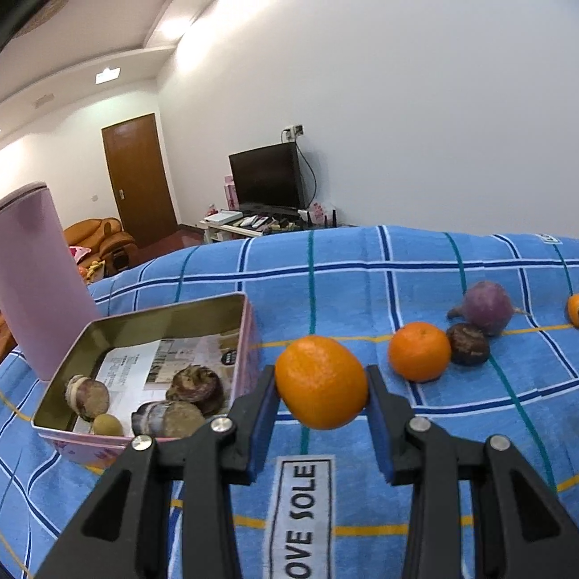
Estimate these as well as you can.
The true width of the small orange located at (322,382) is 1.5 inches.
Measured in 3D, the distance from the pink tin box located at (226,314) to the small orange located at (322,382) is 7.2 inches.
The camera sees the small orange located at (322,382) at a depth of 3.8 inches.
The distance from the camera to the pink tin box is 10.0 inches.
